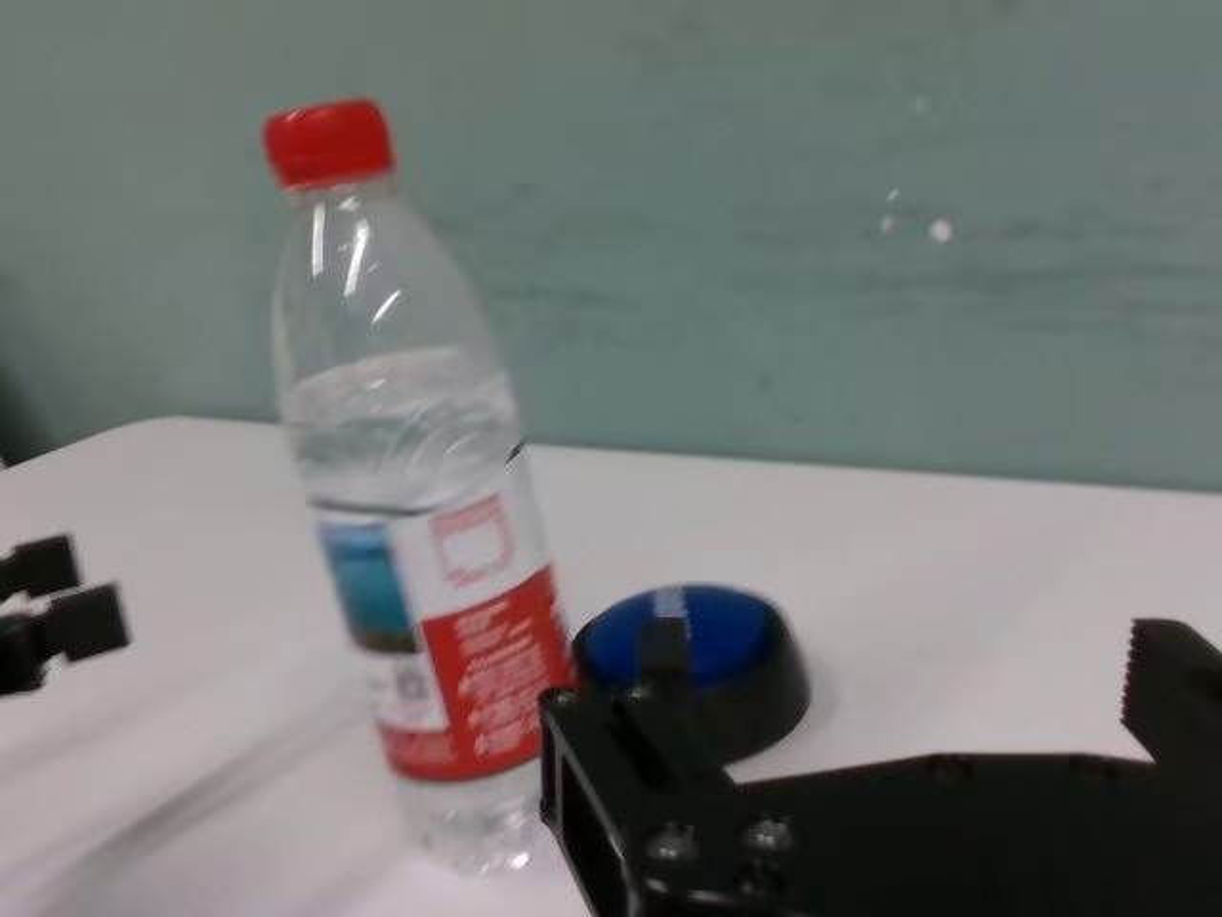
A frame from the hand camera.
Q: how long the bottle is in m? Digits only.
A: 0.224
Q: Where along the depth axis is the bottle, counting from the camera in m? Digits only.
A: 0.311
Q: How wide should I open the fingers to get around the bottle in m? Digits only.
A: 0.060
